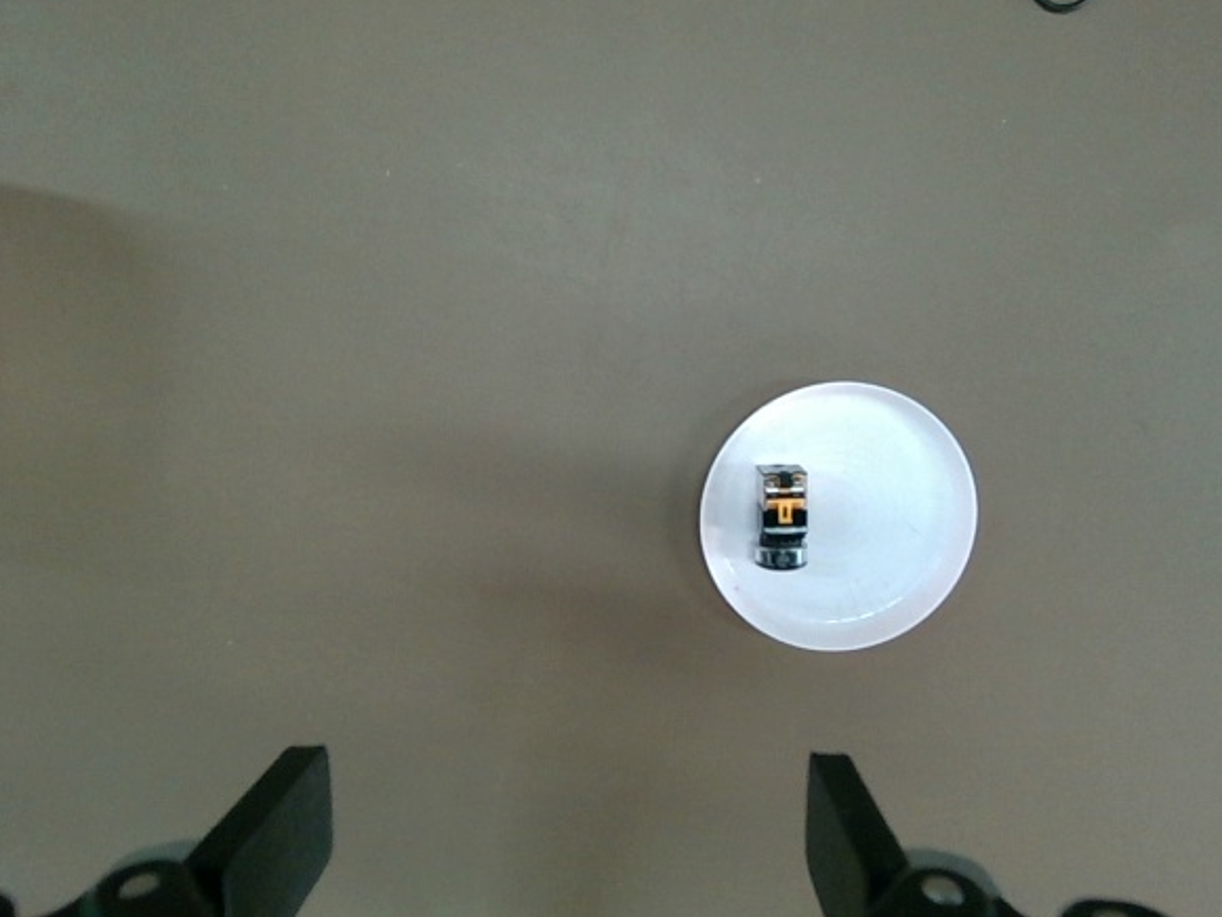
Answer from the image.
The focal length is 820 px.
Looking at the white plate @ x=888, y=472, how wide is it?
about 18cm
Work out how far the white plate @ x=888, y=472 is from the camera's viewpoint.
about 55cm
